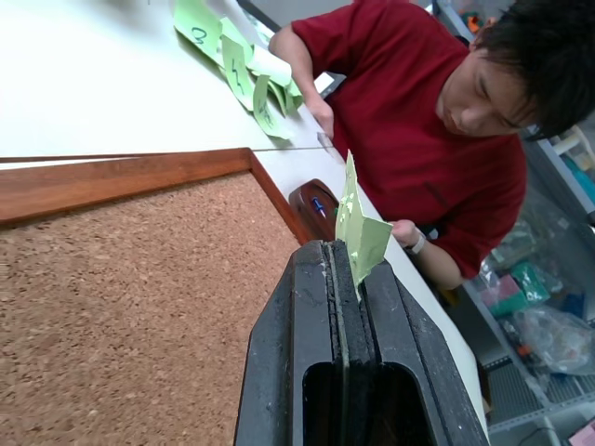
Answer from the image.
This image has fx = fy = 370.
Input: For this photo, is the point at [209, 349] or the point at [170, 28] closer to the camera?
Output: the point at [209, 349]
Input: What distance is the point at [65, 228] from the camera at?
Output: 13.6 cm
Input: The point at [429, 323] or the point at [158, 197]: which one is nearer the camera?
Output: the point at [429, 323]
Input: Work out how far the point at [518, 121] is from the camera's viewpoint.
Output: 56.3 cm
